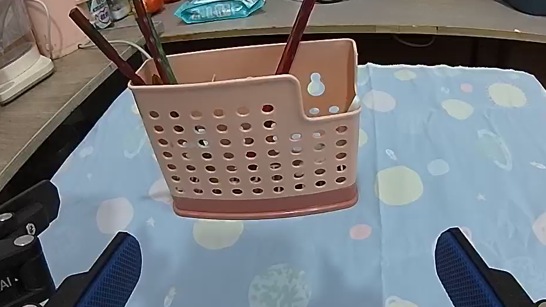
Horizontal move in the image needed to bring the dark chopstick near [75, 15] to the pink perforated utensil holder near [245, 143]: right.
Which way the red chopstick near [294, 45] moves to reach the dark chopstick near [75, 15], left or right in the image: left.
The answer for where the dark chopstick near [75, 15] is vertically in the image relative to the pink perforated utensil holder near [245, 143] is up.
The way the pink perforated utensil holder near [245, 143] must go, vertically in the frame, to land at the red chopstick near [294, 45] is up.
